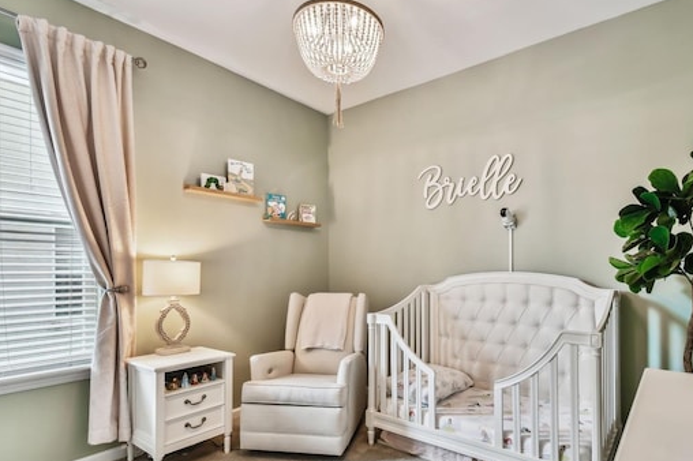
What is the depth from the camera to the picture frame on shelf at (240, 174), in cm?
304.3
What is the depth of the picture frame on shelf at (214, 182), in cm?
285.7
